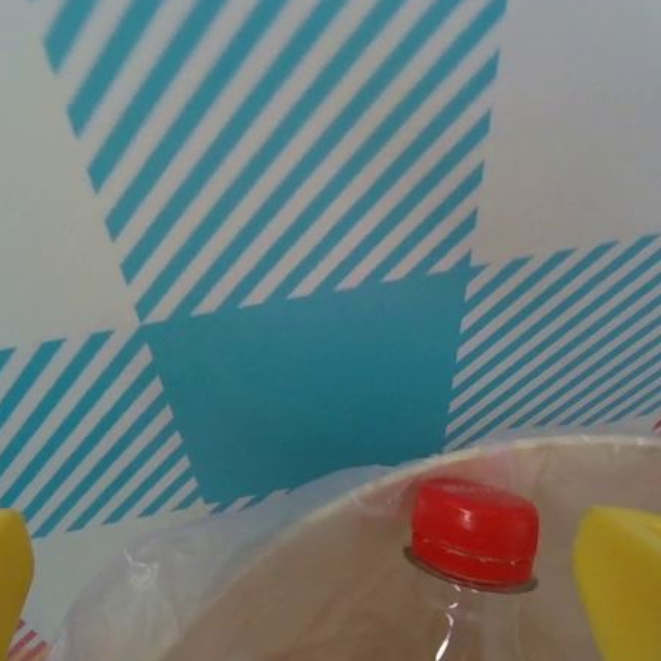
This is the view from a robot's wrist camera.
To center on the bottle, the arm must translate right.
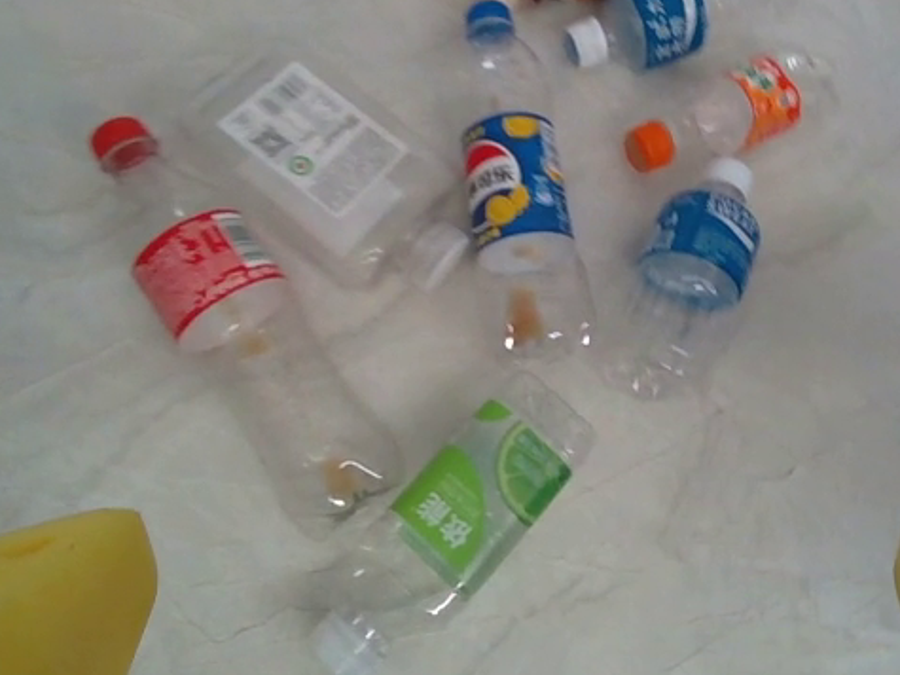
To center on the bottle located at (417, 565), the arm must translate left.
